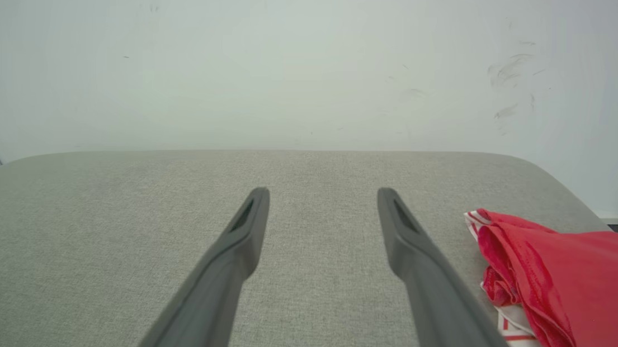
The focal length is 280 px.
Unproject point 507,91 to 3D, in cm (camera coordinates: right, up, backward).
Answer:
(42.0, 17.5, -55.6)

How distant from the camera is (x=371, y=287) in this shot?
25.1 cm

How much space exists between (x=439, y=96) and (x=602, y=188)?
50.4cm

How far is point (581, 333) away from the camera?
6.60 inches

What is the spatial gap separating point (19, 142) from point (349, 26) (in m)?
1.01

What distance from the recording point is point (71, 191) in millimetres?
430

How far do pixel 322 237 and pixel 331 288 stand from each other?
6.5 cm

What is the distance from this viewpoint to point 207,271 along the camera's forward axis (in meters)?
0.07

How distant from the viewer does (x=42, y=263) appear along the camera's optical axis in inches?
11.82

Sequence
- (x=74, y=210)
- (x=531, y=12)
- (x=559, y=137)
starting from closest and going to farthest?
1. (x=74, y=210)
2. (x=531, y=12)
3. (x=559, y=137)

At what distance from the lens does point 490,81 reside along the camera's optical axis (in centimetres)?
55.2

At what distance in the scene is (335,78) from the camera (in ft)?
1.96

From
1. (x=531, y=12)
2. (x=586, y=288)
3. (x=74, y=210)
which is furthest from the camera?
(x=531, y=12)

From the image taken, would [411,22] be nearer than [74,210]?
No

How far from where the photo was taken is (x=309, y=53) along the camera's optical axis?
1.903 ft

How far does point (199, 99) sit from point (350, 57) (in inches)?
14.32

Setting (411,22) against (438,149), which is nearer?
(411,22)

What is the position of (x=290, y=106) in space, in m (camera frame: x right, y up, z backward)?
(-0.042, 0.156, -0.640)

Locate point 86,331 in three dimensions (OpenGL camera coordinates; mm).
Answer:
(-195, -138, -235)

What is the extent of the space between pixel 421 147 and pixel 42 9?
920 millimetres

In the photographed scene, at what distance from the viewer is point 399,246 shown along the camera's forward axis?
0.08 metres

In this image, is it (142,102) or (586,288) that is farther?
(142,102)

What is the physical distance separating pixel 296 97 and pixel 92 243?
1.503 ft
